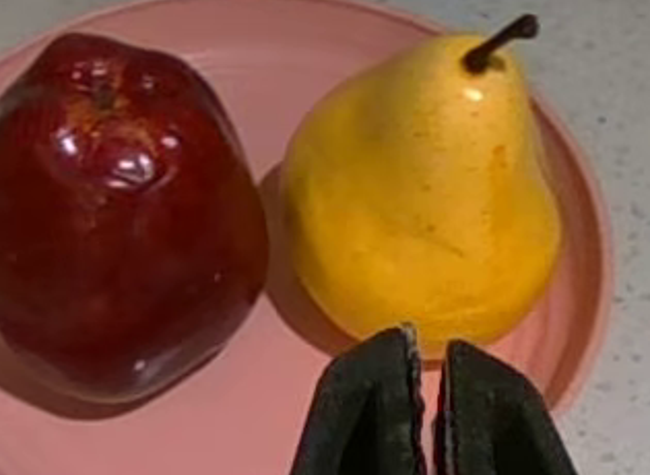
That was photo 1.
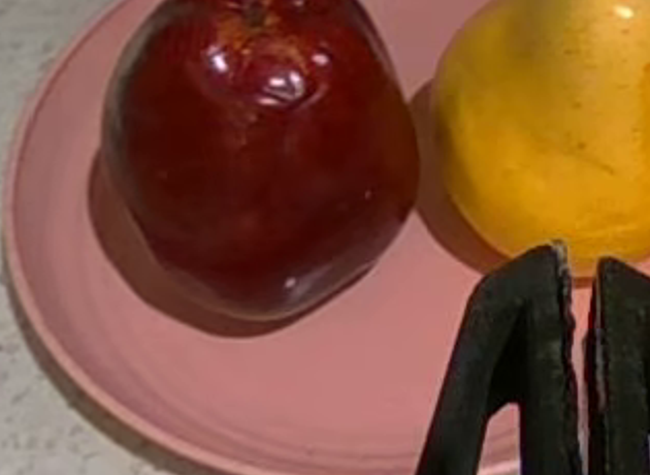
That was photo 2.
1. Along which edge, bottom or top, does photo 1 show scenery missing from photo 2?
top
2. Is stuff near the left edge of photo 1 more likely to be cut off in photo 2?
no
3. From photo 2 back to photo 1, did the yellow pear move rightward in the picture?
no
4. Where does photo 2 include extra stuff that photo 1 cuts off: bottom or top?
bottom
